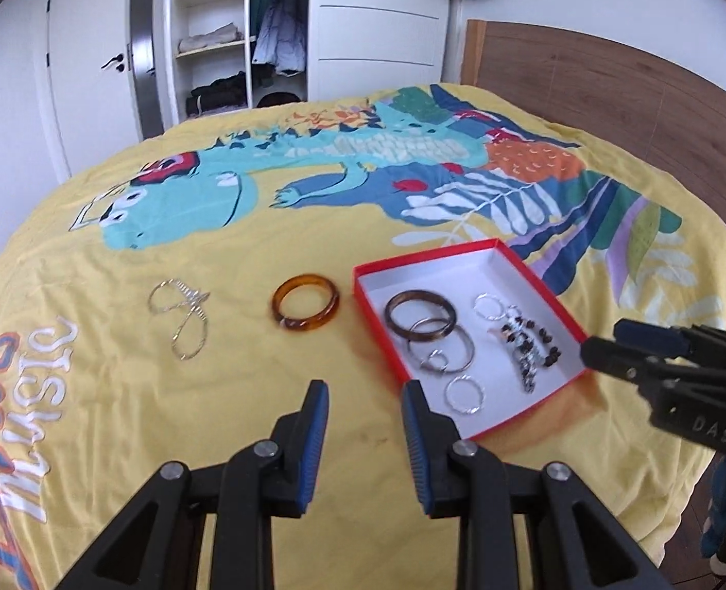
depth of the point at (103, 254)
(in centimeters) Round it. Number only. 39
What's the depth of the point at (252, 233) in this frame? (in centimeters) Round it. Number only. 43
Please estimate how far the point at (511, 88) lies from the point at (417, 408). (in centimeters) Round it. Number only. 143
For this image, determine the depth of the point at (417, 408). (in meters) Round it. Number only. 0.10
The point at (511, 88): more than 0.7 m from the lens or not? yes
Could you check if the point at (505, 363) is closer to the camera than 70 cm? yes
